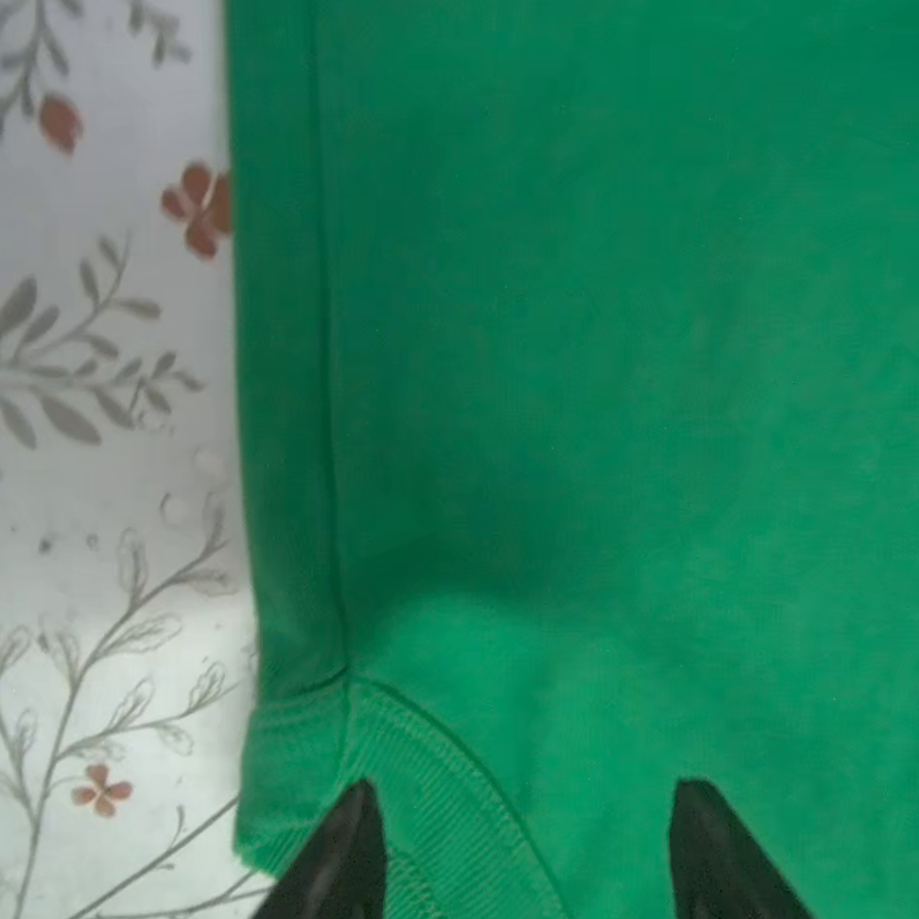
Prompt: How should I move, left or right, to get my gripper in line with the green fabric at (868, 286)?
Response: Right

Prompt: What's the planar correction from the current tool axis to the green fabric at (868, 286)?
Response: 7.4 centimetres right, 5.7 centimetres up

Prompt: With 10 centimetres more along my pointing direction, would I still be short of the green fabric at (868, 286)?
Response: Nope

